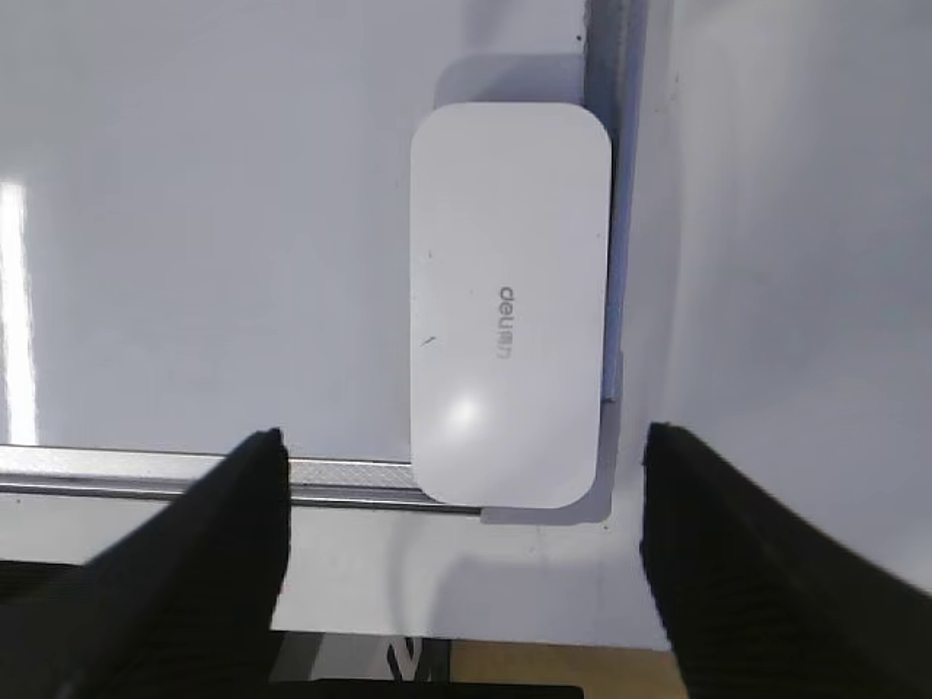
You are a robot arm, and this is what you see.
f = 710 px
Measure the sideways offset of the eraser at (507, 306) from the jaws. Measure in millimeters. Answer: right by 16 mm
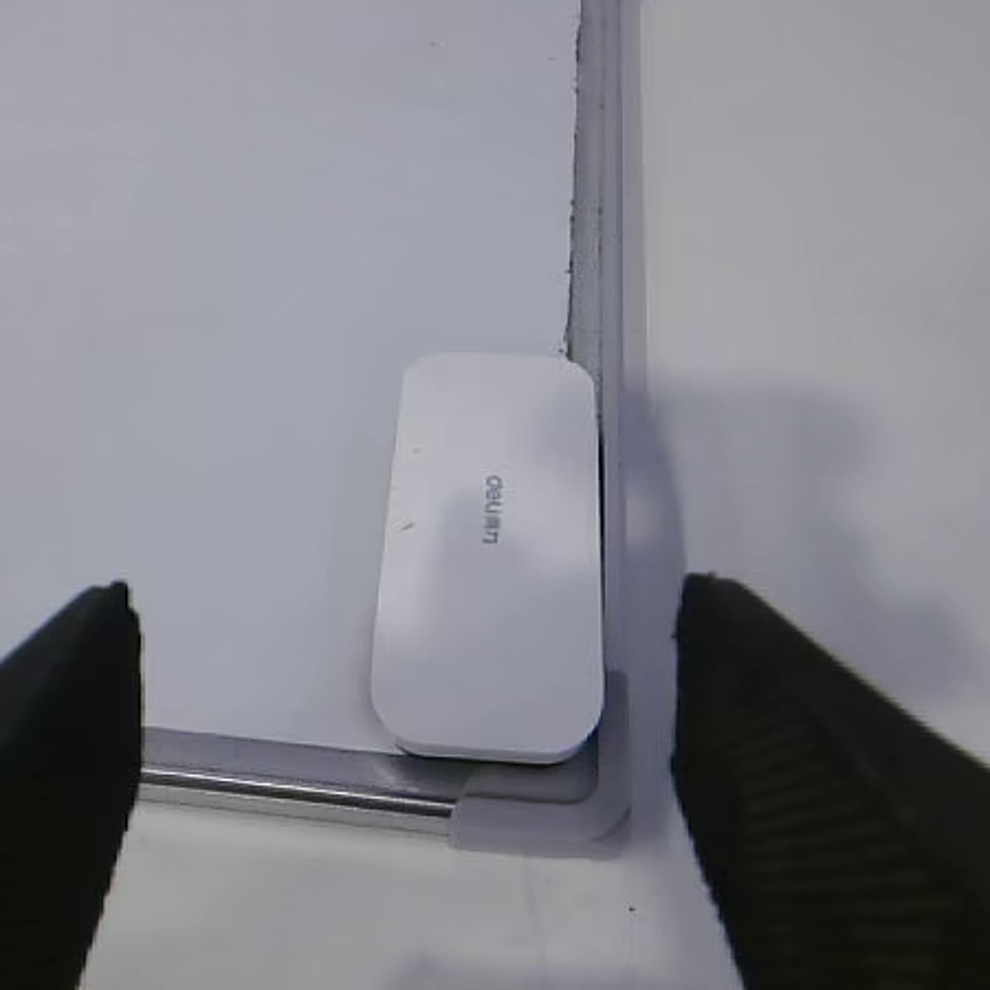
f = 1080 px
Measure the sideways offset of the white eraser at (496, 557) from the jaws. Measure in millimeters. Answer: right by 29 mm
